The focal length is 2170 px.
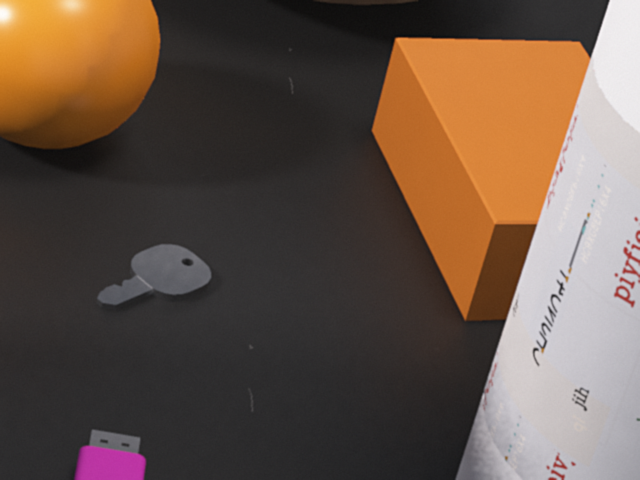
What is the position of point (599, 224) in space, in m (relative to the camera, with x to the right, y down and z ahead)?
(0.070, -0.004, 0.544)

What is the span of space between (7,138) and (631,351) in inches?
10.27

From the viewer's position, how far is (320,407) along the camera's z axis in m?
0.661

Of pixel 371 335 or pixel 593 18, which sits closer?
pixel 371 335

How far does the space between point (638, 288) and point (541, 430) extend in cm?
5.9

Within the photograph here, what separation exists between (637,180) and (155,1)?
0.341 meters

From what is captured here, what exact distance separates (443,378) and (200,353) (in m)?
0.077

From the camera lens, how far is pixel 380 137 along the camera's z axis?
0.780 metres

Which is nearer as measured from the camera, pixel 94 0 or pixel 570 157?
pixel 570 157

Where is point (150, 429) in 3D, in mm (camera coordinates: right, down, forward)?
(-50, 56, 638)

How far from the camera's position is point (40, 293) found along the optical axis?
0.678 metres

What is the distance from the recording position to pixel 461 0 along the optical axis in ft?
2.884

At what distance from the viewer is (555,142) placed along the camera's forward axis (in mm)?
729

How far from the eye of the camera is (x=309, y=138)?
0.777 meters

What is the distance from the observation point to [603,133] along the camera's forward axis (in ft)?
1.763

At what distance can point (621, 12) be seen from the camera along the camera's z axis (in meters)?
0.528

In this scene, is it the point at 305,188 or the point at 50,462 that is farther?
the point at 305,188
